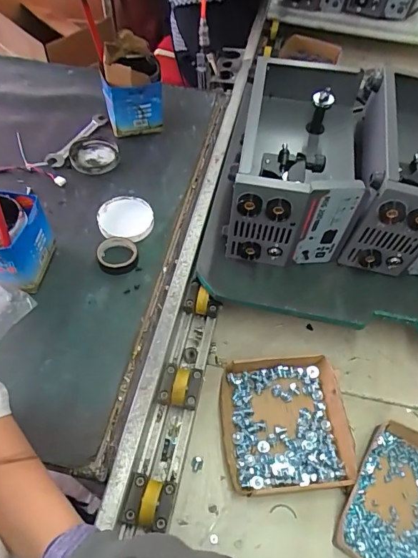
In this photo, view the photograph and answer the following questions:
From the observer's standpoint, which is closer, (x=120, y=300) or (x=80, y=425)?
(x=80, y=425)

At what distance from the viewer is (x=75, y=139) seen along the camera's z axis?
740mm

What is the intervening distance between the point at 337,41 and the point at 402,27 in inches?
7.05

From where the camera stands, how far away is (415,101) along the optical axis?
643 mm

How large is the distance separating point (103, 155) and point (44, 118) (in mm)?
153

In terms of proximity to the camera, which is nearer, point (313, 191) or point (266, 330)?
point (313, 191)

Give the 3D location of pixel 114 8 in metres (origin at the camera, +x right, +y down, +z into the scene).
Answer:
(-0.351, -1.002, 1.553)

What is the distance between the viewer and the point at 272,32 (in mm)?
1047

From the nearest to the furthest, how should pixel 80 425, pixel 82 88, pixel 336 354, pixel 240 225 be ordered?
pixel 80 425
pixel 240 225
pixel 336 354
pixel 82 88

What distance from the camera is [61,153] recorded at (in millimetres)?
717

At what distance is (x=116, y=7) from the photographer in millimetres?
1538

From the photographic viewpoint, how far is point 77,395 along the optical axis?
20.20 inches

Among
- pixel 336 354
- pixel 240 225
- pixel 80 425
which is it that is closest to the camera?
pixel 80 425

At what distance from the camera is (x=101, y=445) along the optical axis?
0.479 meters

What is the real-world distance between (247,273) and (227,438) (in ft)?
0.770

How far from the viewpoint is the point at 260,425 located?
56.4cm

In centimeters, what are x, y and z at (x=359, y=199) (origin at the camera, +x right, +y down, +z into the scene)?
(18.9, -10.0, 52.0)

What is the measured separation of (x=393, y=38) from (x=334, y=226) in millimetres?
826

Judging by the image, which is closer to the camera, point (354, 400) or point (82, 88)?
point (354, 400)

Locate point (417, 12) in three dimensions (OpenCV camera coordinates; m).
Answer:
(0.571, -0.728, 1.146)

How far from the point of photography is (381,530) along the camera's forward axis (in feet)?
1.626

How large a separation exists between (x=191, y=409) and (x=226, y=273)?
0.205m

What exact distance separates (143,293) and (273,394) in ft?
0.774
